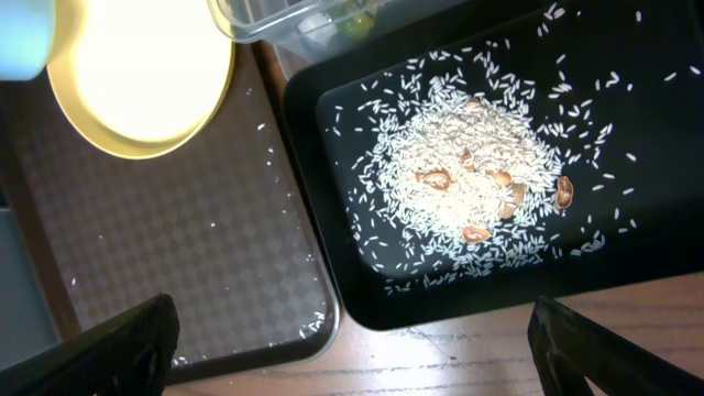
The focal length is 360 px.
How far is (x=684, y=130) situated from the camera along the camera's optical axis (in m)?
0.22

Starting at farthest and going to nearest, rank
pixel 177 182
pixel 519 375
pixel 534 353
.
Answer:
pixel 177 182
pixel 519 375
pixel 534 353

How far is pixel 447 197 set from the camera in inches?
10.18

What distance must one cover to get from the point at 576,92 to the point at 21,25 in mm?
413

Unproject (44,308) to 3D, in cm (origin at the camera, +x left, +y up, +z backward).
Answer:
(30.9, -11.4, -35.9)

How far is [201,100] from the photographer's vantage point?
298 mm

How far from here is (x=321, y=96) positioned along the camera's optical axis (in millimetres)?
273

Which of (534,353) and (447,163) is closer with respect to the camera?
(534,353)

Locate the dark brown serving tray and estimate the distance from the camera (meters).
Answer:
(166, 253), 0.328 meters

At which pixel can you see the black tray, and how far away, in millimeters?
(627, 253), 231 millimeters

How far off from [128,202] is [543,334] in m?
0.35

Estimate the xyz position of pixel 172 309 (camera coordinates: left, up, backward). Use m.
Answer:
(0.047, -0.030, -0.094)

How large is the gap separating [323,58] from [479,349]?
0.24m

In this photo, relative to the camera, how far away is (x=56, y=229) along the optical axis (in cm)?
35.7

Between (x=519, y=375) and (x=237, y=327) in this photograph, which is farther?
(x=237, y=327)

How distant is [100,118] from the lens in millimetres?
323

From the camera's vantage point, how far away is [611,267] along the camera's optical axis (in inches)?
8.90

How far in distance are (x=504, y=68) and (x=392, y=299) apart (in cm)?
18.5

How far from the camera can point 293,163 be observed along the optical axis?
0.29m
